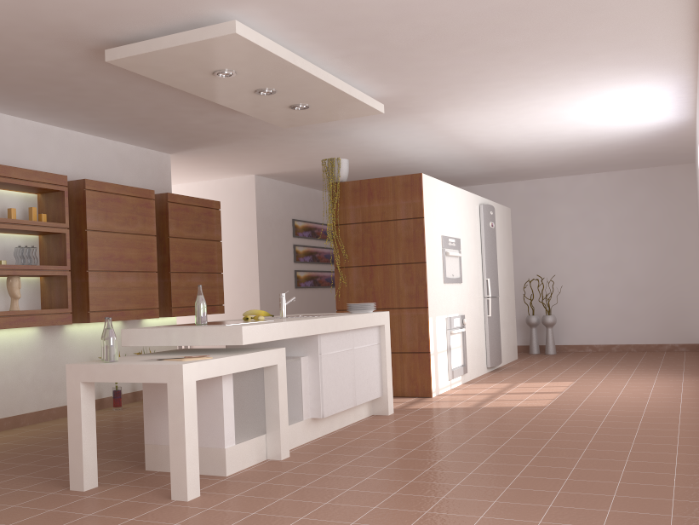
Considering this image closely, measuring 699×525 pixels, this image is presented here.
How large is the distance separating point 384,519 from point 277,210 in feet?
23.4

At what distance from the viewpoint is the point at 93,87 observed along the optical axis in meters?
5.38

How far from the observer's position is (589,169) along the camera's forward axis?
33.8 ft

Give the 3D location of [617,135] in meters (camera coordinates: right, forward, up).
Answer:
(2.82, 8.03, 1.34)

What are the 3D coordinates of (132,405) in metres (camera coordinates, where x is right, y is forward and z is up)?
(-2.02, 6.96, -1.33)

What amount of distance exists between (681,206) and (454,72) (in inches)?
240

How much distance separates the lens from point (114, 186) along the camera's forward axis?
657 centimetres

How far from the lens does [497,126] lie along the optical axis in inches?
289

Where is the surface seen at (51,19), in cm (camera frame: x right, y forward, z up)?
(-161, 407, 132)

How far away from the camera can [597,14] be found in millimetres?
4422

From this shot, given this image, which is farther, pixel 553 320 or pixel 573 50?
pixel 553 320

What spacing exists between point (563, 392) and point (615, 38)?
3.16 meters

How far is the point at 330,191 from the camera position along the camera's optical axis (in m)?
7.08

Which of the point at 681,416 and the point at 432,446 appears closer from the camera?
the point at 432,446

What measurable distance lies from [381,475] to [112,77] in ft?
10.6

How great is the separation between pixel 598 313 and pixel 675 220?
1598 mm

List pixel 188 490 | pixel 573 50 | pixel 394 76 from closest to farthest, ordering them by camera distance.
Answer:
1. pixel 188 490
2. pixel 573 50
3. pixel 394 76

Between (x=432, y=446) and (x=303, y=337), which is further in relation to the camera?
(x=303, y=337)

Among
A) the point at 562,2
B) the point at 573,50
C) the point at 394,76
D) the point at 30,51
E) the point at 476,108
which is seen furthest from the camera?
the point at 476,108

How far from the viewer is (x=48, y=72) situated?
196 inches

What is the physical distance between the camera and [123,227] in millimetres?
6648

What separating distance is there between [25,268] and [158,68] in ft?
6.74

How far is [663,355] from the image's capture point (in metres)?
9.67
